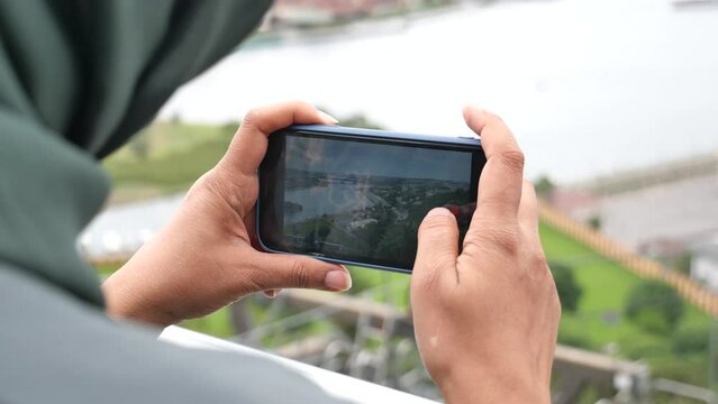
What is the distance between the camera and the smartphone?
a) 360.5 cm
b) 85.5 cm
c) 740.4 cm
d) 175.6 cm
b) 85.5 cm
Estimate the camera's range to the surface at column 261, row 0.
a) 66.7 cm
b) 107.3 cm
a) 66.7 cm
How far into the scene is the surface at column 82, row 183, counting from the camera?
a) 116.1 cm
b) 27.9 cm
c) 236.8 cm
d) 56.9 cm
d) 56.9 cm
